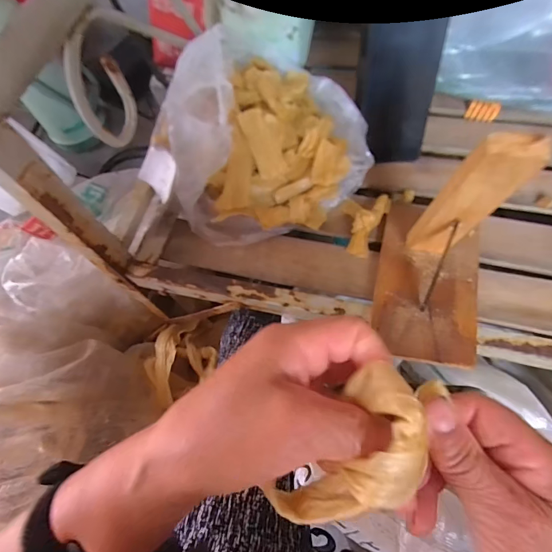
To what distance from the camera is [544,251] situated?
39.1cm

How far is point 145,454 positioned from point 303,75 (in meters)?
0.51

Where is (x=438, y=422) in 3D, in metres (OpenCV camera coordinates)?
(0.078, 0.071, 0.172)

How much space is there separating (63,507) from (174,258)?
0.949ft

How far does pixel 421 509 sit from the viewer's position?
7.24 inches

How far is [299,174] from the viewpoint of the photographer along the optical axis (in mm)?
425

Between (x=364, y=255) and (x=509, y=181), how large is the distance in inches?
6.63

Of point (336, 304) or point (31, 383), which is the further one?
point (31, 383)

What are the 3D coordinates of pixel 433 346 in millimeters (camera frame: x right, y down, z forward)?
(154, 69, 351)

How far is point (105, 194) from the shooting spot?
69.0 centimetres

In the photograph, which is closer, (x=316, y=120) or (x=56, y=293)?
(x=316, y=120)

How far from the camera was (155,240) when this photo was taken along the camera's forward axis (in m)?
0.44

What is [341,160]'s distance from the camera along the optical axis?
0.42m

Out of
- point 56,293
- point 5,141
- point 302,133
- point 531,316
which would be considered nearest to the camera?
point 5,141

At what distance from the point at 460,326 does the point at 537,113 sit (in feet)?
1.03

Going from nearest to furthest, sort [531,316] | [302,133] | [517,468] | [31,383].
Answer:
[517,468]
[531,316]
[302,133]
[31,383]

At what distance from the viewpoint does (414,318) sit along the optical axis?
362 mm

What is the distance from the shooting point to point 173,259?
16.78 inches

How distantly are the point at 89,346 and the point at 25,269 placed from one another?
14.7cm

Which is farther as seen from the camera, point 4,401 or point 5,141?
point 4,401

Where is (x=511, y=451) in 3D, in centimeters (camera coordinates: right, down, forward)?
(11.0, 8.2, 16.8)

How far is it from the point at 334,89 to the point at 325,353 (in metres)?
0.40

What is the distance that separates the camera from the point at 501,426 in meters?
0.17
